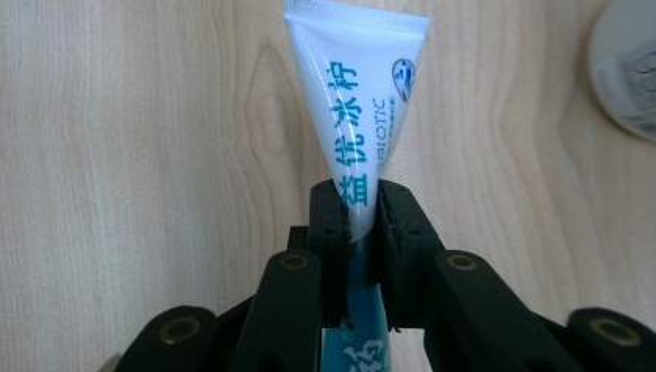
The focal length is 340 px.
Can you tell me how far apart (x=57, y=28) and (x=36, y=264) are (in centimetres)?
9.5

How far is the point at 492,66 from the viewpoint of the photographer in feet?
0.462

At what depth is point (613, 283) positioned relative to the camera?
14.3cm

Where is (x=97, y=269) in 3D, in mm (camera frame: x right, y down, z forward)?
(-94, 34, 137)

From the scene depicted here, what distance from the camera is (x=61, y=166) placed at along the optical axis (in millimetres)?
136

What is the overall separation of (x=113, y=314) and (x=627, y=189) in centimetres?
22.0

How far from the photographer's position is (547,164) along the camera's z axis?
0.464 ft

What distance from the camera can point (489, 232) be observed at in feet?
0.463

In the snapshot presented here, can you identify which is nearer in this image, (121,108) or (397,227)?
(397,227)

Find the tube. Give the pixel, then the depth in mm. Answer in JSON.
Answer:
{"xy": [360, 99], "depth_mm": 83}

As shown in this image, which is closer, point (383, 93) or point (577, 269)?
point (383, 93)

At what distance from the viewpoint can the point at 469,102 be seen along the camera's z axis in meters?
0.140

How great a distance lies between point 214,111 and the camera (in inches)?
5.42

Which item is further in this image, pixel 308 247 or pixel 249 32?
pixel 249 32

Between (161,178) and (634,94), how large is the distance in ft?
0.593

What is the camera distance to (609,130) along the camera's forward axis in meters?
0.142

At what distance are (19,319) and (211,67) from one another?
0.419 ft

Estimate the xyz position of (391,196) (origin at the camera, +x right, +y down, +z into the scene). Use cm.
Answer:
(1.7, 0.3, 9.1)
